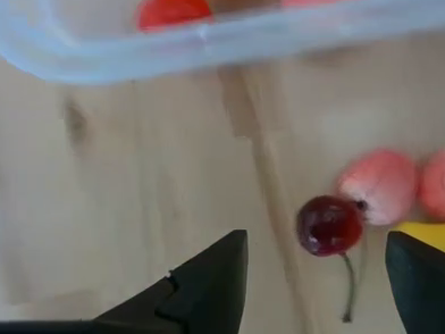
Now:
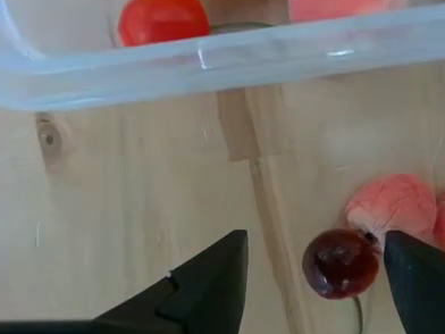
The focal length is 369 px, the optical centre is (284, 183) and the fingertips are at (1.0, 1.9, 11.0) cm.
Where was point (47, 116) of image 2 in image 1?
[74, 105]
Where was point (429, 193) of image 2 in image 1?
[411, 162]
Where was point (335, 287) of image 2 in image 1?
[324, 245]
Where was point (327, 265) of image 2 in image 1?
[316, 224]
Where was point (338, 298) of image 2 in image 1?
[327, 254]
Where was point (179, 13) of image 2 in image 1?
[188, 9]
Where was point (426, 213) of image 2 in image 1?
[408, 178]
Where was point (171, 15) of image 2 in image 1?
[181, 11]
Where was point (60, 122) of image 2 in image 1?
[85, 109]
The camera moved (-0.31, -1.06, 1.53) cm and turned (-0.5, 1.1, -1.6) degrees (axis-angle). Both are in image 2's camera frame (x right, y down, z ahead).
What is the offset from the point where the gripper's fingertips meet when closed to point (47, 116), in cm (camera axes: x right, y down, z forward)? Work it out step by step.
In image 1: (74, 105)
Lens distortion: small
Corrected for the turn = (74, 105) rotated by (0.5, -1.1, 1.6) degrees = (66, 95)
Shift in y = 95 - 116 = -21 px
Pixels from centre = 95 - 183 = -88 px
Depth = (focal length * move down - pixels from centre * move ahead) / shift = (369 * (-1.06) - (-88) * 1.53) / (-21) = (-391.14 - (-134.64)) / (-21) = -256.5 / (-21) = 12.2 cm
Right of the camera ~ -8.0 cm
Down from the camera ~ -2.2 cm
Offset = (right, down, depth) - fingertips = (-8.0, -2.2, 12.2) - (1.0, 1.9, 11.0) = (-9.0, -4.1, 1.2) cm
Between the fingers? no
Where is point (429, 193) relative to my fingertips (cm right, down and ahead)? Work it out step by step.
In image 1: (411, 162)
Lens distortion: small
Corrected for the turn = (411, 162) rotated by (0.5, -1.1, 1.6) degrees = (404, 162)
Shift in y = 162 - 193 = -31 px
Pixels from centre = 162 - 183 = -21 px
Depth = (focal length * move down - pixels from centre * move ahead) / shift = (369 * (-1.06) - (-21) * 1.53) / (-31) = (-391.14 - (-32.13)) / (-31) = -359.01 / (-31) = 11.6 cm
Right of the camera = (x - centre x) * depth / focal length = (429 - 284) * 11.6 / 369 = 4.6 cm
Down from the camera = (y - centre y) * depth / focal length = (193 - 183) * 11.6 / 369 = 0.3 cm
Offset = (right, down, depth) - fingertips = (4.6, 0.3, 11.6) - (1.0, 1.9, 11.0) = (3.6, -1.6, 0.6) cm
Between the fingers? maybe
